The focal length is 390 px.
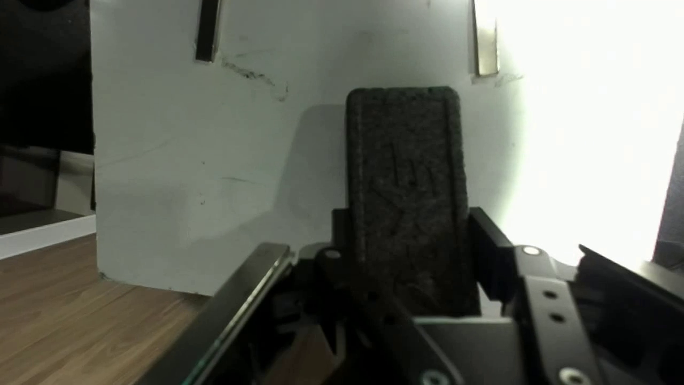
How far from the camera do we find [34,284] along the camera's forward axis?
0.78m

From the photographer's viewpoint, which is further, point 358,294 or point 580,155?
point 580,155

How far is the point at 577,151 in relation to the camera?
190mm

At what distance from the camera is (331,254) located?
0.12 meters

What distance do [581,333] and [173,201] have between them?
20.9cm

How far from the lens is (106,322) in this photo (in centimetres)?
70.5

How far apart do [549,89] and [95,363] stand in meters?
0.69

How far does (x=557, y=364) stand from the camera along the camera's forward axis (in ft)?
0.24

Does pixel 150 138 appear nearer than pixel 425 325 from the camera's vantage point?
No

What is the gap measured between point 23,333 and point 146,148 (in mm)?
614

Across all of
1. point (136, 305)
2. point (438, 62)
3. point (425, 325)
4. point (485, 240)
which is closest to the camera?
point (425, 325)

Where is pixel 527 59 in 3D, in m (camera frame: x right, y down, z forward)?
(0.089, -0.064, 0.190)

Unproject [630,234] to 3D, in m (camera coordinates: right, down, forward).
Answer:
(0.140, 0.020, 0.191)

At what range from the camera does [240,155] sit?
0.22m

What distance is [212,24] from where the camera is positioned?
0.693 ft

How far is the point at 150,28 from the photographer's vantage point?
0.717 ft

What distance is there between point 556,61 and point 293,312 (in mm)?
169

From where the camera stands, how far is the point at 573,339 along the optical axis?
0.08m

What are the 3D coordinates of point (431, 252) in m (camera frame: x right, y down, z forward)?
(0.035, 0.023, 0.153)

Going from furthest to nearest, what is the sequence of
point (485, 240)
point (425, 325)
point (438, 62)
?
1. point (438, 62)
2. point (485, 240)
3. point (425, 325)

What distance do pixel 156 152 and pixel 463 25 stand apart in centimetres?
18.0

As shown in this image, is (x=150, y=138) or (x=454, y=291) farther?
(x=150, y=138)
